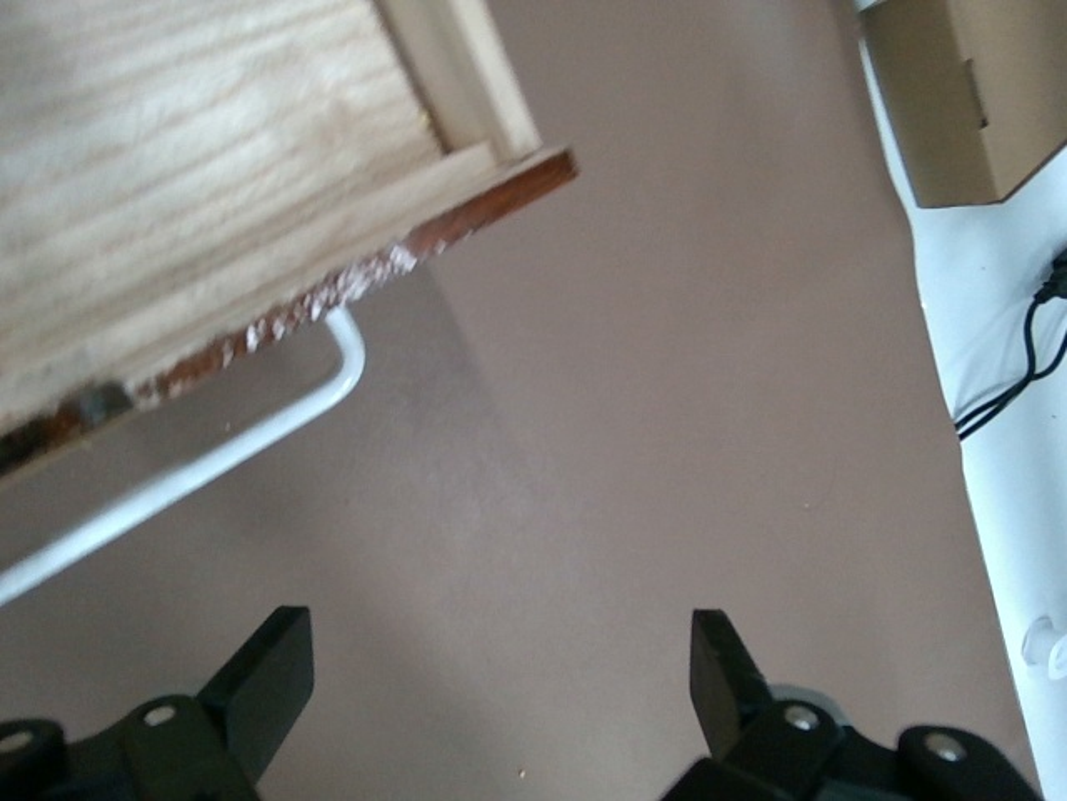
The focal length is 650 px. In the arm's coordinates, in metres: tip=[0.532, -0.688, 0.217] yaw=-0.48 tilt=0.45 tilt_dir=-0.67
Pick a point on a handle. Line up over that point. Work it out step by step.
Handle: at (250, 439)
Where the gripper would land: (349, 459)
Offset right in the image: about -0.051 m
Offset up in the image: about 0.018 m
Image right, in the arm's axes = (cos(yaw), sin(yaw)) = (cos(-0.48), sin(-0.48)) = (0.887, -0.462)
Image up, in the arm's axes = (-sin(yaw), cos(yaw)) = (0.462, 0.887)
Move = offset right * image right + offset up * image up = -0.051 * (0.887, -0.462) + 0.018 * (0.462, 0.887) = (-0.037, 0.040) m
Goal = tip + move = (0.532, -0.688) + (-0.037, 0.040) = (0.495, -0.648) m
Distance to move = sqrt((-0.037)^2 + 0.040^2) = 0.054 m
Lined up to begin with (within 0.02 m)? 0.054 >= 0.02, so no
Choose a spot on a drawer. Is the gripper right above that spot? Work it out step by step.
Drawer: at (200, 169)
Where the gripper would land: (349, 459)
Offset right in the image: about -0.059 m
Offset up in the image: about 0.134 m
Image right, in the arm's axes = (cos(yaw), sin(yaw)) = (cos(-0.48), sin(-0.48)) = (0.887, -0.462)
Image up, in the arm's axes = (-sin(yaw), cos(yaw)) = (0.462, 0.887)
Move = offset right * image right + offset up * image up = -0.059 * (0.887, -0.462) + 0.134 * (0.462, 0.887) = (0.010, 0.146) m
Goal = tip + move = (0.532, -0.688) + (0.010, 0.146) = (0.542, -0.542) m
Distance to move = sqrt(0.010^2 + 0.146^2) = 0.146 m
Lined up (within 0.02 m)? 0.146 >= 0.02, so no
